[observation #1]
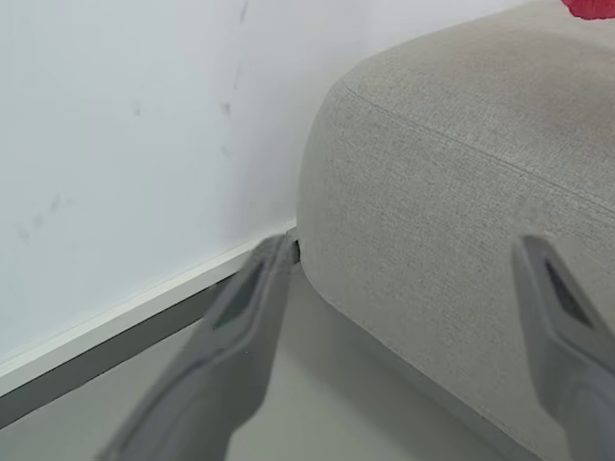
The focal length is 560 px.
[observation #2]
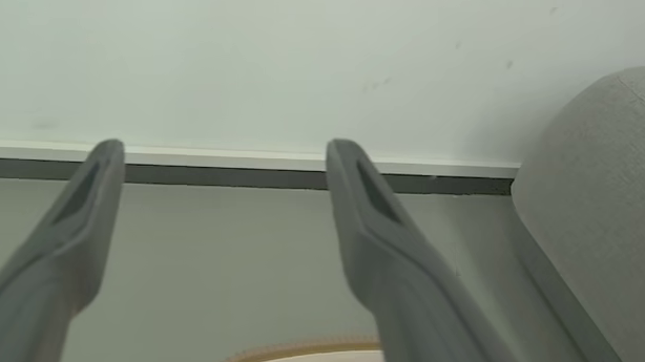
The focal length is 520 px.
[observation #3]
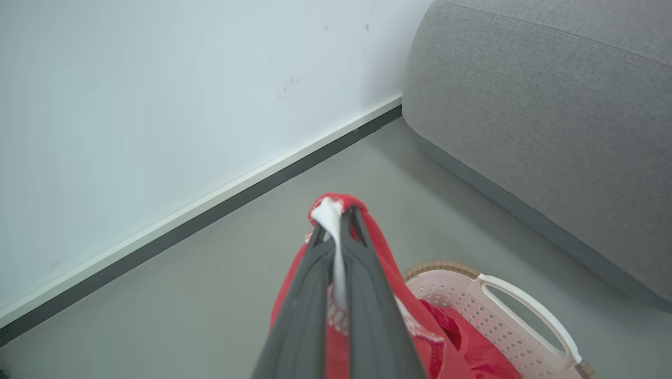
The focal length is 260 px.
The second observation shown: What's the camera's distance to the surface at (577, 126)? 67.9 cm
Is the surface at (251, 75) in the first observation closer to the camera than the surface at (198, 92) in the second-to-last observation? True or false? true
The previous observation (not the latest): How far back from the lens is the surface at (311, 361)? 49.0 cm
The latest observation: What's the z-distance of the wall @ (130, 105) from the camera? 34.3 cm
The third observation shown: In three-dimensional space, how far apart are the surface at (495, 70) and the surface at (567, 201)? 20.0 cm
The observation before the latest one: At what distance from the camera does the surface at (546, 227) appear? 70.8 cm
